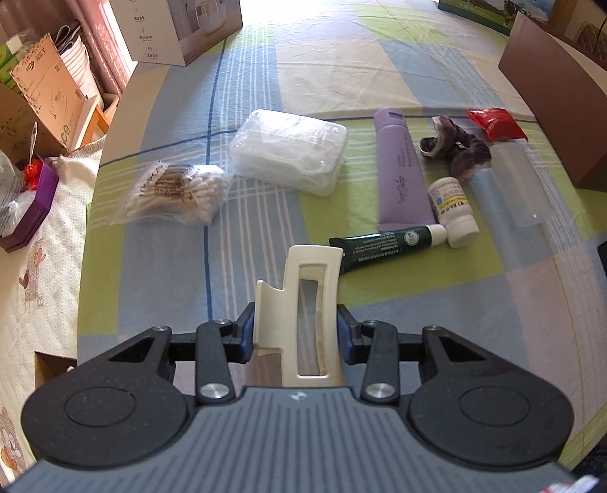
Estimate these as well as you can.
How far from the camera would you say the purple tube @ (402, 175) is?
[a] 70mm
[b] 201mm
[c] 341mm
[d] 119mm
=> [b]
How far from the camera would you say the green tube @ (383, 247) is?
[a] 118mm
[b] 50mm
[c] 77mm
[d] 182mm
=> [d]
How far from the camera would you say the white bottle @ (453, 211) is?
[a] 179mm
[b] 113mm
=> [a]
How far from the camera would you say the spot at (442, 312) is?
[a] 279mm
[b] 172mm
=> [b]
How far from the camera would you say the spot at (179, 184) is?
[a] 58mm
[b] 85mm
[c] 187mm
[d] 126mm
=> [c]
